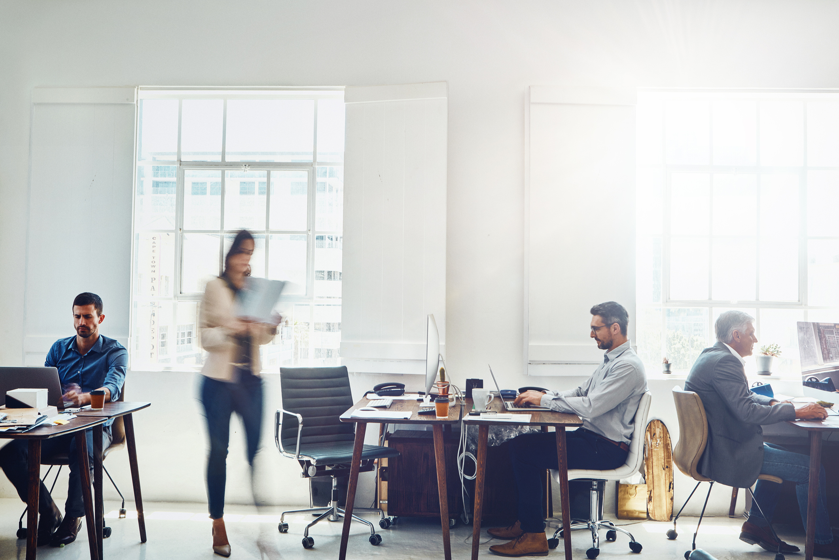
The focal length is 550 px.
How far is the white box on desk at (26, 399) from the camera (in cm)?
283.6
